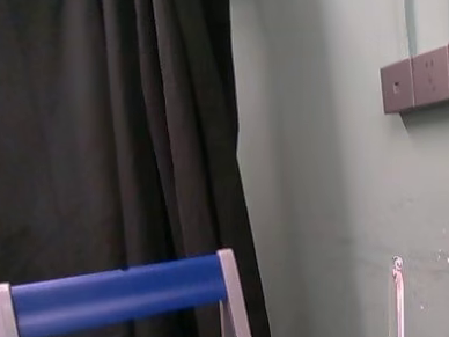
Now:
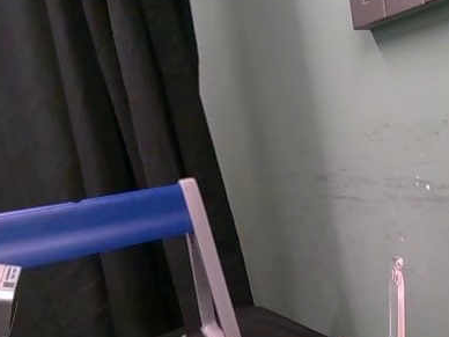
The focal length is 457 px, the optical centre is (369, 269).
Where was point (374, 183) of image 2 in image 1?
[397, 252]
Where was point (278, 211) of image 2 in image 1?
[302, 269]
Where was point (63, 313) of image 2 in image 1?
out of view
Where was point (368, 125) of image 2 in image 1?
[394, 198]
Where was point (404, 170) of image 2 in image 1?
[426, 243]
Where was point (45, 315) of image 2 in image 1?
out of view
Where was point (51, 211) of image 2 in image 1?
[102, 278]
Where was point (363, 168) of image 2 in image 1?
[387, 237]
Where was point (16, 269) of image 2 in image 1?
out of view
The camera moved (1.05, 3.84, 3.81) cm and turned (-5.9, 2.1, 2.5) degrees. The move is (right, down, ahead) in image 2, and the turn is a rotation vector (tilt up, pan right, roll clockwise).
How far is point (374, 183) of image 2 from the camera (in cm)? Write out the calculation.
Same point in image 1: (397, 252)
Lens distortion: small
Without the rotation = (397, 252) rotated by (5.9, -2.1, -2.5) degrees = (379, 204)
Parallax in y = 204 - 183 = 21 px
Pixels from centre = 204 - 269 = -65 px
Depth = (focal length * move down - pixels from centre * move ahead) / parallax = (457 * 3.84 - (-65) * 3.81) / 21 = (1754.88 - (-247.65)) / 21 = 2002.53 / 21 = 95.4 cm
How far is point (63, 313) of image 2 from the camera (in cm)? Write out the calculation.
Same point in image 1: out of view, so can't triangulate
Depth ~ 108.4 cm
